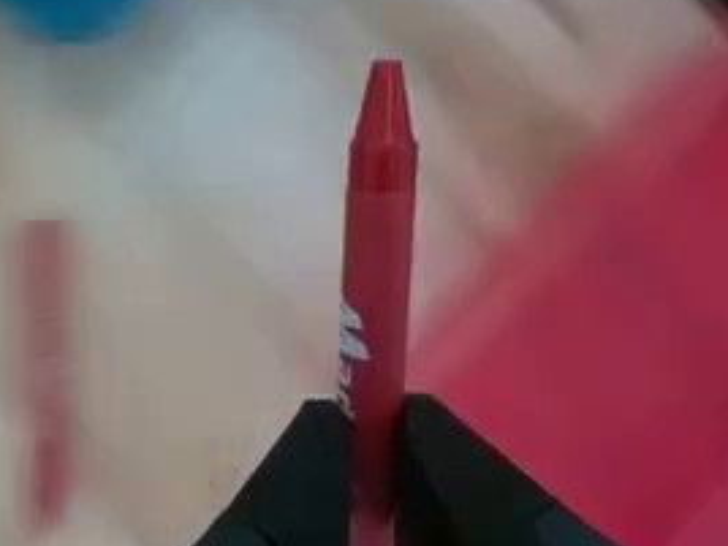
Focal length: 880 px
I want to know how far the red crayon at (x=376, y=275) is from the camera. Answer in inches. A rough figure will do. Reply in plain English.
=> Close to 4 inches.
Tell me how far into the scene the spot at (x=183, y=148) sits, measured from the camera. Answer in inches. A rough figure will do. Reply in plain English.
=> Somewhere near 10 inches.
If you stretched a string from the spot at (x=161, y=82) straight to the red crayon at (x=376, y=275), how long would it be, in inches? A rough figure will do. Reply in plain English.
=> 7 inches or so.
